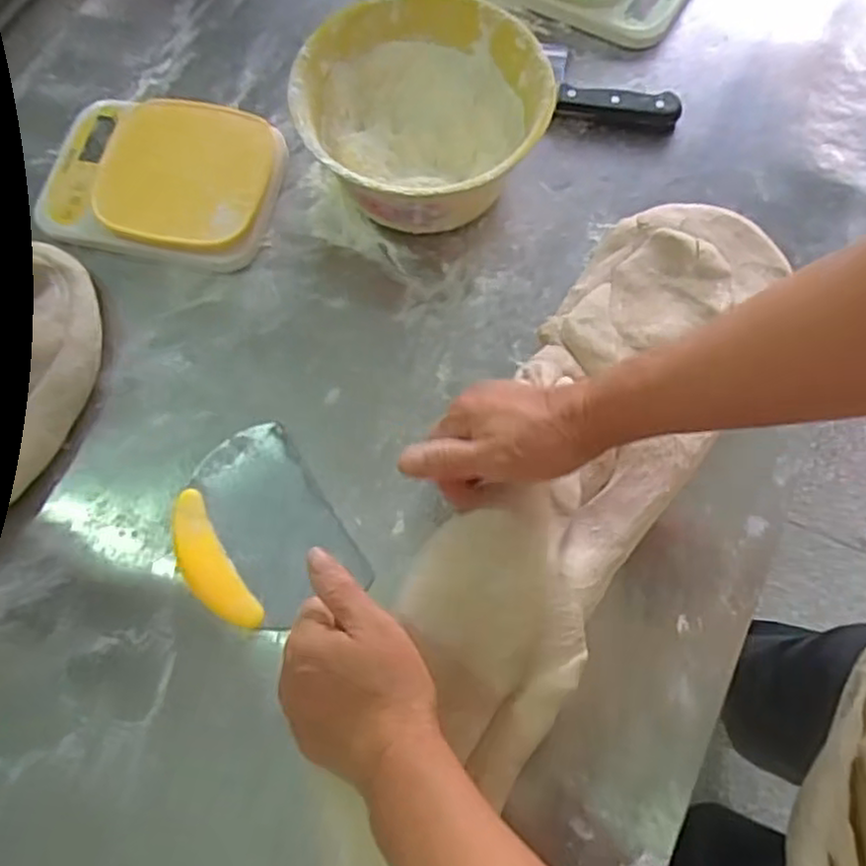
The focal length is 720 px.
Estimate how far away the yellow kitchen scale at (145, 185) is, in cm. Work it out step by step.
Opposite edges: (54, 161), (276, 203)
Real size ≈ 19.9 cm
Size in the image = sqrt((276 - 54)^2 + (203 - 161)^2) = 226 px
Depth = focal length * real size / size in the image = 720 * 19.9 / 226 = 63.4 cm
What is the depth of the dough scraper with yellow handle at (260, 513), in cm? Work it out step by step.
Opposite edges: (195, 467), (293, 621)
Real size ≈ 13.7 cm
Size in the image = sqrt((293 - 195)^2 + (621 - 467)^2) = 183 px
Depth = focal length * real size / size in the image = 720 * 13.7 / 183 = 53.9 cm
